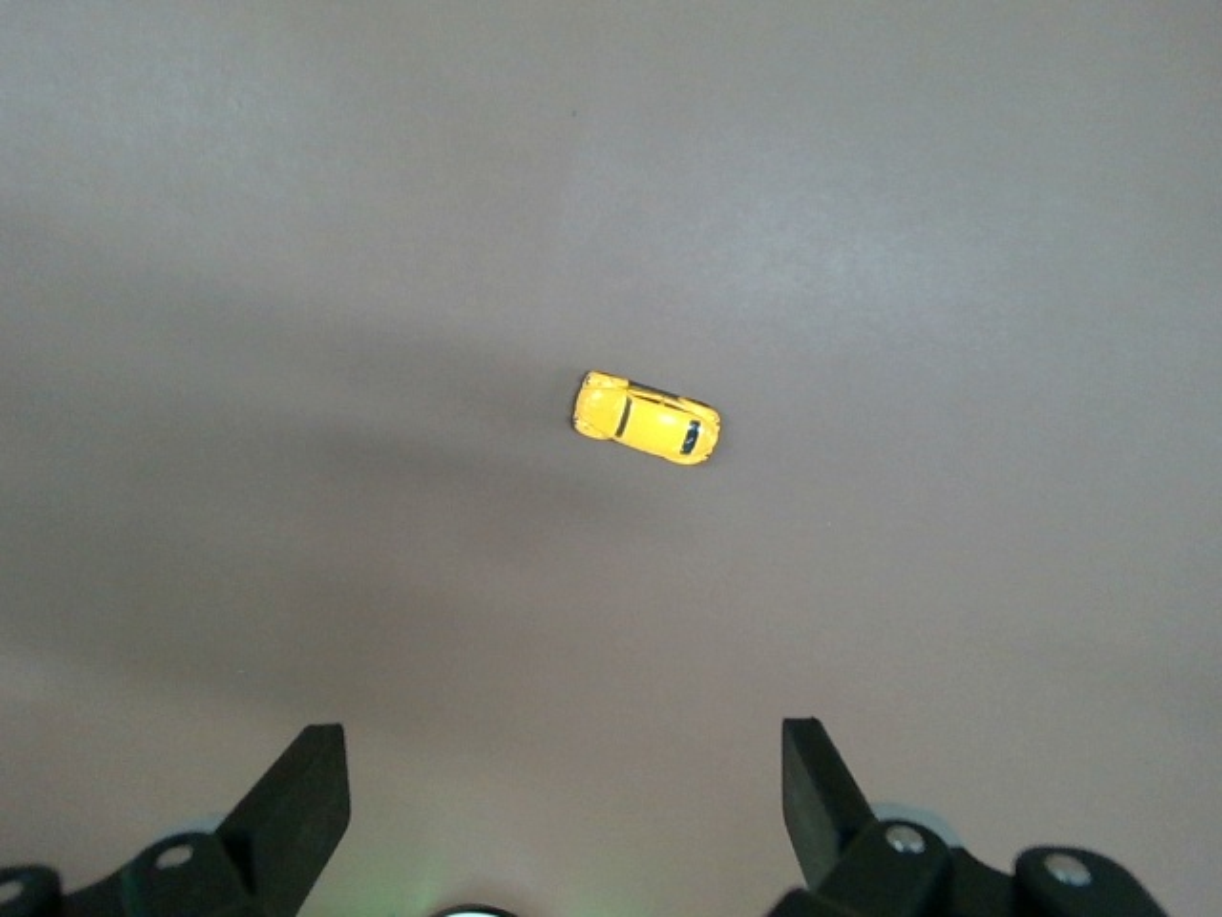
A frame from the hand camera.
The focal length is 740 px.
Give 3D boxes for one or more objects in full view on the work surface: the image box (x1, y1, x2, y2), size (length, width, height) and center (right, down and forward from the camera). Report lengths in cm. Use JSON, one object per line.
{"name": "yellow toy car", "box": [573, 371, 720, 464], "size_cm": [10.2, 4.5, 4.4], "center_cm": [2.7, -3.0, 53.4]}

